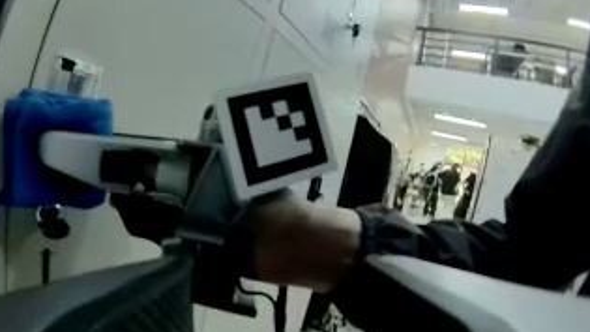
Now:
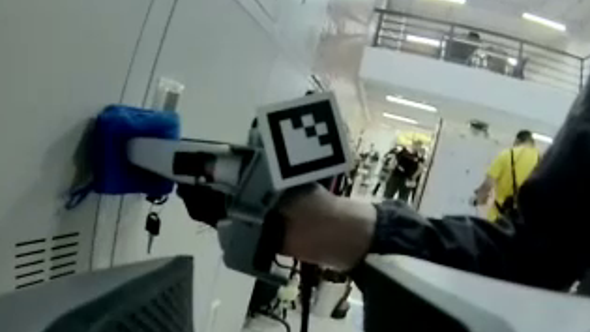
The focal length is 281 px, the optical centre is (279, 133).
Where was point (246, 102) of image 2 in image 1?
hidden
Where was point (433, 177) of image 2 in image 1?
[483, 194]
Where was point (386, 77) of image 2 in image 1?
[433, 95]
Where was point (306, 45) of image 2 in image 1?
[355, 75]
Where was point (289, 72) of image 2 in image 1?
[338, 101]
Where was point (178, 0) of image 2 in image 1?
[266, 64]
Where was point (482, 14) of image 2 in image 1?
[525, 24]
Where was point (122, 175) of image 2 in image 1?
moved
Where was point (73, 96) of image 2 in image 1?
hidden
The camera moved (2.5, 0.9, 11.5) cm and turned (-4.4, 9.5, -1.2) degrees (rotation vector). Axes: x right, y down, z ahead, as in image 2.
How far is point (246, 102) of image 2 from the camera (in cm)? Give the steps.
In image 1: hidden, so can't triangulate
Depth ≈ 48.8 cm
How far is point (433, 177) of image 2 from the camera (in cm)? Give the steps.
In image 1: (483, 194)
Lens distortion: too large to triangulate
Depth ≈ 375.1 cm
